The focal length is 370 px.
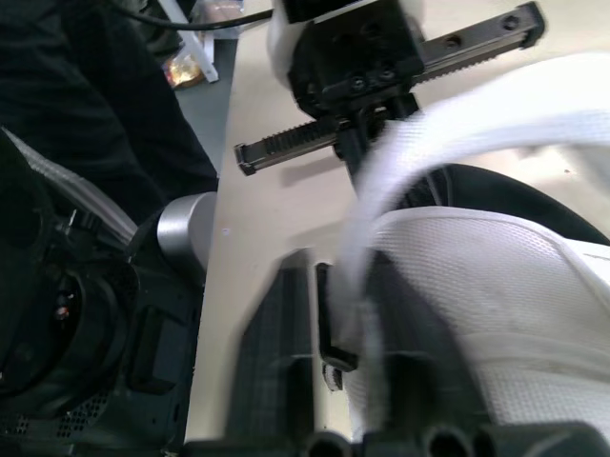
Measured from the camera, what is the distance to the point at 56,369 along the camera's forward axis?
21.1 centimetres

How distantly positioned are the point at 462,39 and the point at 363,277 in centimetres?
10.5

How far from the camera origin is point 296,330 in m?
0.069

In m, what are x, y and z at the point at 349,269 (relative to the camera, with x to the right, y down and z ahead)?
(0.010, 0.009, 0.087)

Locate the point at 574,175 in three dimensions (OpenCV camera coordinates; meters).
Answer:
(0.123, -0.025, 0.170)

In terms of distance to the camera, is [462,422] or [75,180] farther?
[75,180]

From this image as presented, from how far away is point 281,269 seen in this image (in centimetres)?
8.5

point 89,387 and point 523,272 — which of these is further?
point 89,387

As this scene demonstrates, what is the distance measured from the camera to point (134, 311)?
10.36 inches

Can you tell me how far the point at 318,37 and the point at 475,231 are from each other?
81 mm

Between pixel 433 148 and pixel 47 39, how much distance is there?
0.644 meters

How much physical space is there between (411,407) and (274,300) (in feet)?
0.106

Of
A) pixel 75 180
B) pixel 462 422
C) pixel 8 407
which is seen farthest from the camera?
pixel 75 180

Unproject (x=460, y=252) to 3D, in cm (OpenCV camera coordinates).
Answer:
(4.2, 0.6, 10.1)

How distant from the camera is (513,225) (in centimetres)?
10.3

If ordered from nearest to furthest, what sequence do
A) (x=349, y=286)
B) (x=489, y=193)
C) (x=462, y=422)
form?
(x=462, y=422) < (x=349, y=286) < (x=489, y=193)

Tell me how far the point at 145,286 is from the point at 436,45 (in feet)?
0.815

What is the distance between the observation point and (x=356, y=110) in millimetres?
132

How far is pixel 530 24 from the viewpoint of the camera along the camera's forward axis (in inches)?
5.15

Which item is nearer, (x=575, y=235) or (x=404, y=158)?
(x=404, y=158)

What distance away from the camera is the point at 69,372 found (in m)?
0.220

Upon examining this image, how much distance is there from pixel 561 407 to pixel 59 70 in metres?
0.678

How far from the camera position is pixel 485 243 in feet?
0.335
